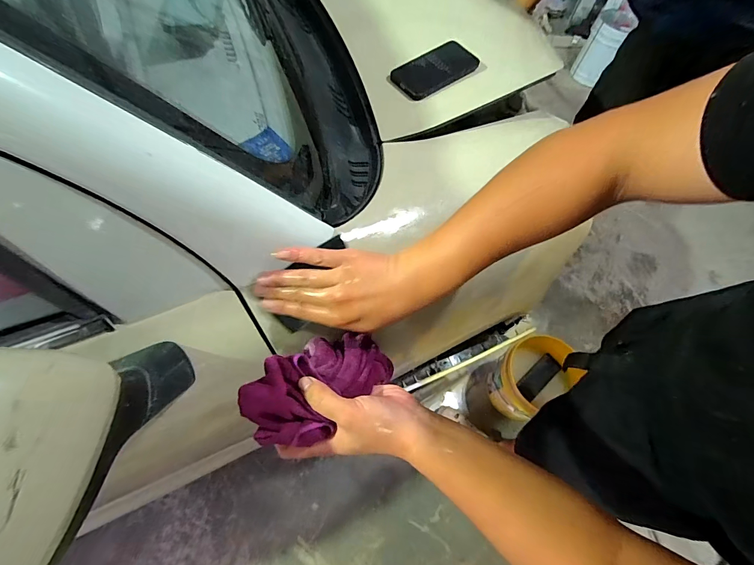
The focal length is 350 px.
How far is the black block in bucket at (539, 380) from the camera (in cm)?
119.2
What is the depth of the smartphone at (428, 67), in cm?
62.1
